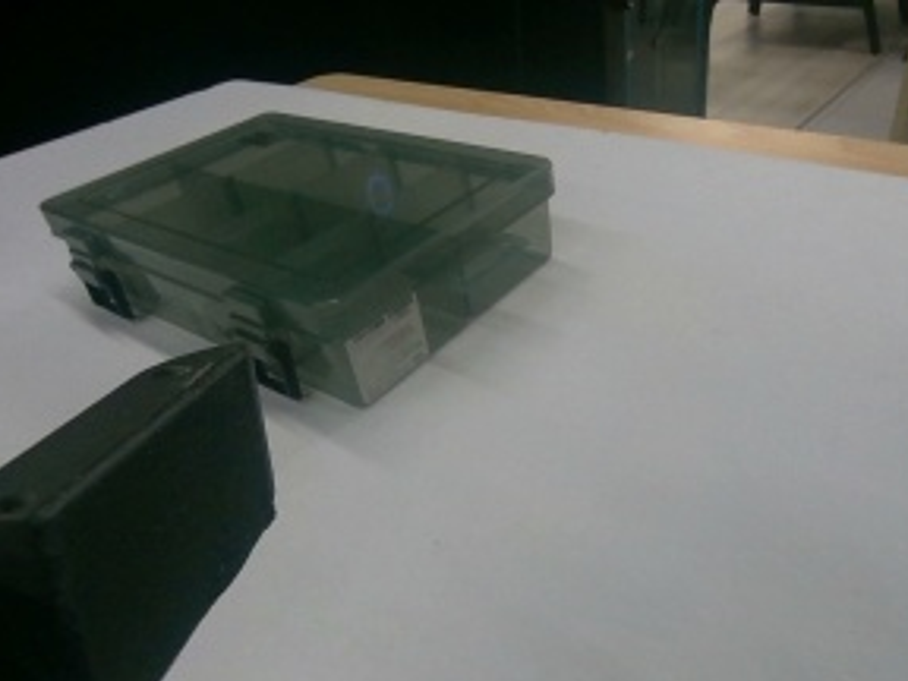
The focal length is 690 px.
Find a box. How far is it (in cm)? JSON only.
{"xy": [320, 241], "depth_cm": 26.1}
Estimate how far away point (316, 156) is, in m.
0.35
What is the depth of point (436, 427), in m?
0.24
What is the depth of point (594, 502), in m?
0.20
